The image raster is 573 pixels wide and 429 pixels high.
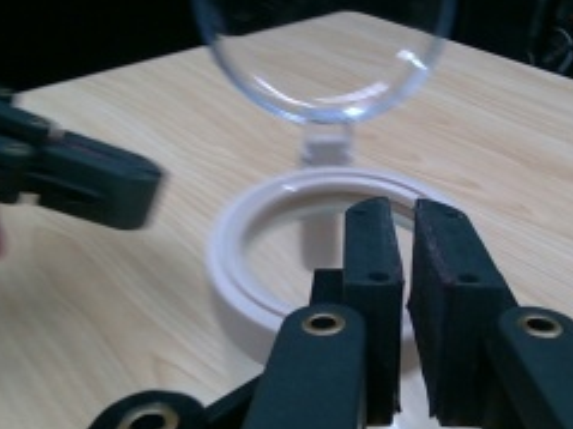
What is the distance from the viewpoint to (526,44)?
63.80 inches

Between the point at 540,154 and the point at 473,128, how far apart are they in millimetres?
58

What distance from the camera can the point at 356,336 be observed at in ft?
0.222

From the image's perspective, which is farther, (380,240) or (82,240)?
(82,240)

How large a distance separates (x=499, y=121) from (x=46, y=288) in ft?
1.121

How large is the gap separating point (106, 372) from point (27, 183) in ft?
0.296

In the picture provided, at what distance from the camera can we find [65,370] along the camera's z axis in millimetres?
232

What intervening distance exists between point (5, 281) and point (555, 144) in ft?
1.200

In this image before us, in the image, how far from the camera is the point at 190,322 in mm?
250

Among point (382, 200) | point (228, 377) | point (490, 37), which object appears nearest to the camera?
point (382, 200)

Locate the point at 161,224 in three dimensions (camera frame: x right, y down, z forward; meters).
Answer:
(-0.070, 0.006, 0.313)

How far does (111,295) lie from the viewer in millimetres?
266

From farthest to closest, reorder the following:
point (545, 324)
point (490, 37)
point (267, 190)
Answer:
point (490, 37), point (267, 190), point (545, 324)

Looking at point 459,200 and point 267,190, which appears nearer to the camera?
point 267,190

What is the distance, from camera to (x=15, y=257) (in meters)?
0.293

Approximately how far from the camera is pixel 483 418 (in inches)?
2.87

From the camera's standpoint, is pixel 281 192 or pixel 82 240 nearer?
pixel 281 192

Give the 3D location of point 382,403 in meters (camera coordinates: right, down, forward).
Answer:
(0.015, 0.029, 0.078)

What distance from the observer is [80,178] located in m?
0.185

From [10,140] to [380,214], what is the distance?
132 millimetres

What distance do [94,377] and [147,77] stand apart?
32.2 cm

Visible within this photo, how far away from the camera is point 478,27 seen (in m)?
1.441

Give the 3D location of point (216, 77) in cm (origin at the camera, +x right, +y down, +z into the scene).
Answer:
(-6.0, -12.3, 48.5)
